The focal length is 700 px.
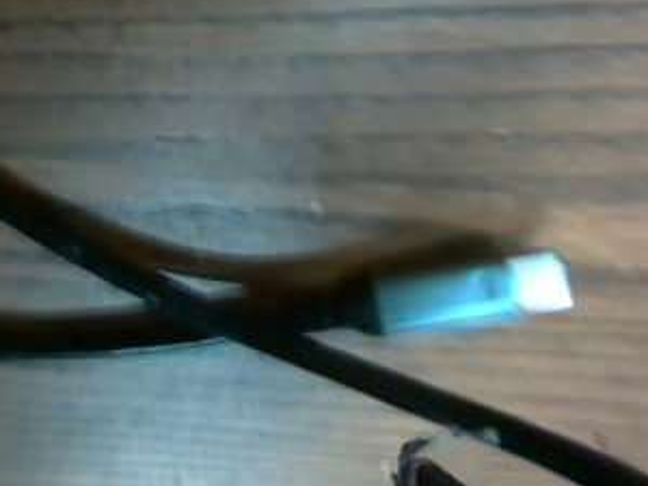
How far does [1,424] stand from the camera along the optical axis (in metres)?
0.12

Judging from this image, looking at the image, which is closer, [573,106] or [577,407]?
[573,106]

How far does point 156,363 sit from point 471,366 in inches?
2.23

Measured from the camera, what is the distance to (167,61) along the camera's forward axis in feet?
0.30

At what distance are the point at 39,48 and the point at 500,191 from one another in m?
0.07

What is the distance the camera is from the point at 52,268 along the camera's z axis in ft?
0.34

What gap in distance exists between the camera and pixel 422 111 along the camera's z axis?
0.10 meters

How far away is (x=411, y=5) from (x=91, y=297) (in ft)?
0.21

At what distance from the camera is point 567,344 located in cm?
13.4

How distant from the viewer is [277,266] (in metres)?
0.11

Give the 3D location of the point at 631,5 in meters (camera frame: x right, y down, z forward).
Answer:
(0.040, -0.031, 0.101)

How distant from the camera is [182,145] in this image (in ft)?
0.32

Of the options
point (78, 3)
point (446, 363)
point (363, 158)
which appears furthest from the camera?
point (446, 363)

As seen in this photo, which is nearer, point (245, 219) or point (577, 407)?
point (245, 219)

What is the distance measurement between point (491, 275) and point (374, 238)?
0.02m

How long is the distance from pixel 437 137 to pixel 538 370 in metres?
0.05

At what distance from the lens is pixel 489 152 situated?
109 millimetres

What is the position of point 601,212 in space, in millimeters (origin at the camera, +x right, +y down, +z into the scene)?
(42, -5, 120)

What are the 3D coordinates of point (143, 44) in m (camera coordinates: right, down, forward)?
(-0.024, -0.026, 0.089)

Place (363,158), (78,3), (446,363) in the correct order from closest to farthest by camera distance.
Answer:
(78,3), (363,158), (446,363)

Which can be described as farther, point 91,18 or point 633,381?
point 633,381

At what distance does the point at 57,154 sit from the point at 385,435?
0.273ft

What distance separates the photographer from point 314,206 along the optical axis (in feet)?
0.35
